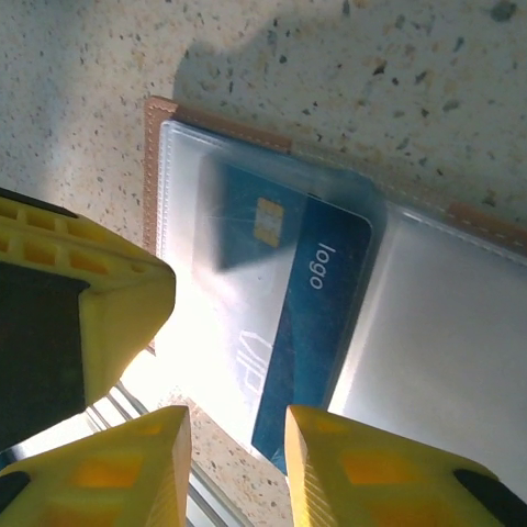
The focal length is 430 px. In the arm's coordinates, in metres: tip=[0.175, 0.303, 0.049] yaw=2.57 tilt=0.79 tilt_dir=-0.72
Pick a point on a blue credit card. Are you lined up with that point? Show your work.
Blue credit card: pixel (306, 296)
Going straight down, the gripper lands at: (319, 370)
Offset right in the image ≈ -0.005 m
Offset up in the image ≈ 0.019 m
Image right, in the arm's axes = (cos(yaw), sin(yaw)) = (cos(2.57), sin(2.57)) = (-0.841, 0.541)
Image up, in the arm's axes = (-sin(yaw), cos(yaw)) = (-0.541, -0.841)
Move = offset right · image right + offset up · image up = -0.005 · (-0.841, 0.541) + 0.019 · (-0.541, -0.841) = (-0.006, -0.019) m
Goal = tip + move = (0.175, 0.303) + (-0.006, -0.019) = (0.169, 0.284) m
Distance to move = √((-0.006)² + (-0.019)²) = 0.01992 m
Lined up (within 0.02 m)? 0.01992 < 0.02, so yes
